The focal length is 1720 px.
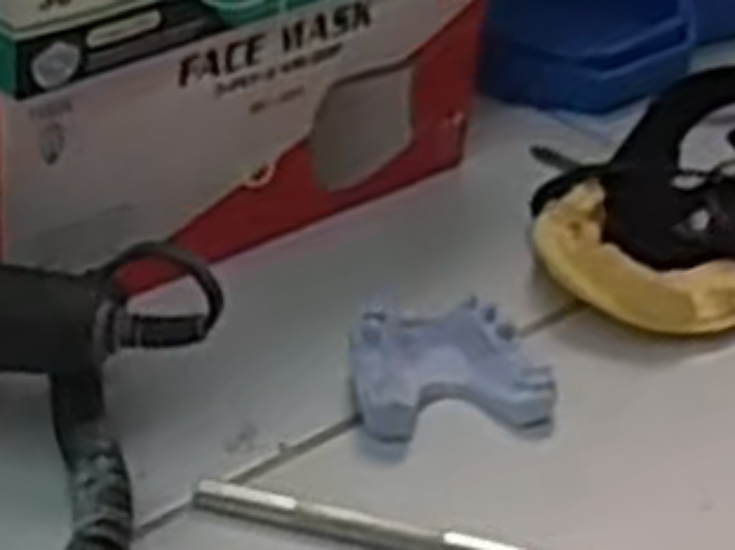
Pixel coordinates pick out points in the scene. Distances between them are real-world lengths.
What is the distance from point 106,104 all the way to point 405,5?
116mm

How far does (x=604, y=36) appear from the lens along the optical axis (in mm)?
677

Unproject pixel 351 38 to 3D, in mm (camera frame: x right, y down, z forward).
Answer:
(-5, -74, 539)

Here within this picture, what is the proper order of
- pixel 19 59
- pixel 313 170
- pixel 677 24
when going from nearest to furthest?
pixel 19 59 < pixel 313 170 < pixel 677 24

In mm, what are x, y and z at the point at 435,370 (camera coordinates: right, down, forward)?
(20, 28, 505)

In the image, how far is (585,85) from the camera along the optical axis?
0.659m

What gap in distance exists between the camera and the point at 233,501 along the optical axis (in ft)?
1.480

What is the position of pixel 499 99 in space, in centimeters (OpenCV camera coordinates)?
(4.9, -6.5, 65.1)

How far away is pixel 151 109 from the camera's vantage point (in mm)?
492

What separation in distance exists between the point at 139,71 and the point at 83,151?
0.028 meters

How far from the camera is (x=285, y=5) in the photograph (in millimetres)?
504

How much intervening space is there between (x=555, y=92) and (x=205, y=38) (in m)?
0.201

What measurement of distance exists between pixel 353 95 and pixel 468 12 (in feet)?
0.184

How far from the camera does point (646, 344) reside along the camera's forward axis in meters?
0.542

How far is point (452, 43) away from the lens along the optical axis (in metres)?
0.578

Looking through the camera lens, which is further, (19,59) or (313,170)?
(313,170)

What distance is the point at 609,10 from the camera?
0.680 metres

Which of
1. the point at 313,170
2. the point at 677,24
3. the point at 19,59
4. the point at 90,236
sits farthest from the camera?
the point at 677,24

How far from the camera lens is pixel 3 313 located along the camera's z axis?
440 mm

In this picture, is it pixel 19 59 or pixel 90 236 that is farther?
pixel 90 236

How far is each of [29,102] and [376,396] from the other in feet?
0.415

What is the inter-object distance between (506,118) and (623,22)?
0.070 meters

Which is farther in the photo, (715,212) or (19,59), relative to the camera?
(715,212)
